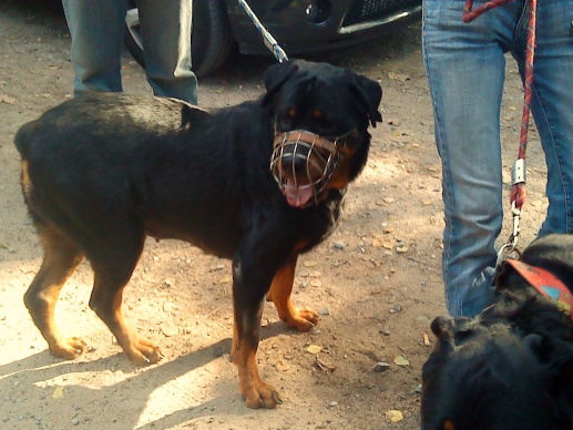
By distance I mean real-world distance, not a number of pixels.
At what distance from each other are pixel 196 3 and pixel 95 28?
79.6 inches

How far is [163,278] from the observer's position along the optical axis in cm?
434

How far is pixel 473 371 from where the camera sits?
205 centimetres

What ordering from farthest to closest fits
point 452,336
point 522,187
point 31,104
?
point 31,104, point 522,187, point 452,336

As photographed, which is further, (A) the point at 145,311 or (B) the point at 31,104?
(B) the point at 31,104

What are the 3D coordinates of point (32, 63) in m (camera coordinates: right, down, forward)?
(-2.08, -1.24, 6.67)

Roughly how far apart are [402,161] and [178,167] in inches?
90.2

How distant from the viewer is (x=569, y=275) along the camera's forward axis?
242cm

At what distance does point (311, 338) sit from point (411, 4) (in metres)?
3.53

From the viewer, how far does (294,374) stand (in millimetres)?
3668

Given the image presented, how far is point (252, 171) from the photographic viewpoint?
11.1 feet

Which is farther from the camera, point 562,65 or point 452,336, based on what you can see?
point 562,65

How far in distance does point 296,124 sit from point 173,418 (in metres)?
1.34

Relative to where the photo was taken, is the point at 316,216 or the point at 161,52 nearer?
the point at 316,216

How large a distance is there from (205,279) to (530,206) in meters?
2.02

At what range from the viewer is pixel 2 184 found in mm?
5106

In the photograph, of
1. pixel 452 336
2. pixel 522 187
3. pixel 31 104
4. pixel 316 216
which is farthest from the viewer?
pixel 31 104

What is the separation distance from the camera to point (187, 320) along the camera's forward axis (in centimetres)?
403

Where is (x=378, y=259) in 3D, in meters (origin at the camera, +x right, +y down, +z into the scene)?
(0.51, 0.25, 4.44)

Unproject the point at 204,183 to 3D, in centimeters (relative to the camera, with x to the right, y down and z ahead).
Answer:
(-35, -13, 346)

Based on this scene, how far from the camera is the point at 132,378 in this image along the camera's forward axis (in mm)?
3629

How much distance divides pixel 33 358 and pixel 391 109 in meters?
3.39

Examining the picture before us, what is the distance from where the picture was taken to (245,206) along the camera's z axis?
3454 mm
